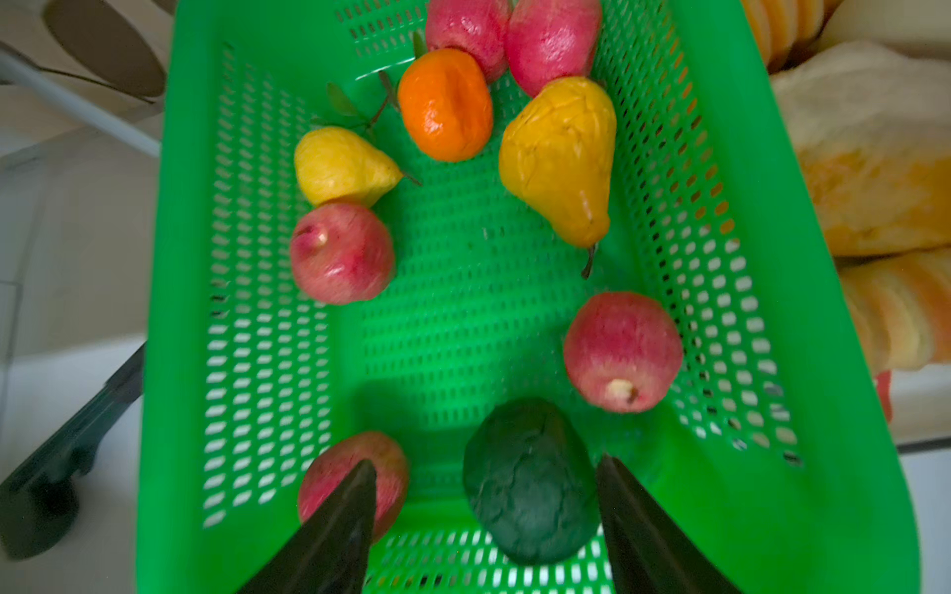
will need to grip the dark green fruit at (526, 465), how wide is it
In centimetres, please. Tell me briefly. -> Around 5.6cm, I'd say.
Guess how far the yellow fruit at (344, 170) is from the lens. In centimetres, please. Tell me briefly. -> The camera is 20.4cm from the yellow fruit at (344, 170).
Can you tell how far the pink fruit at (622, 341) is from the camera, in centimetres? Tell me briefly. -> Roughly 15.2cm from the viewpoint.
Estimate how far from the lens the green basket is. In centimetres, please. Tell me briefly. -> That's 12.6cm.
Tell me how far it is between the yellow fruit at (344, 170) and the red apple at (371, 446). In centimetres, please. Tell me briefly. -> Somewhere around 15.2cm.
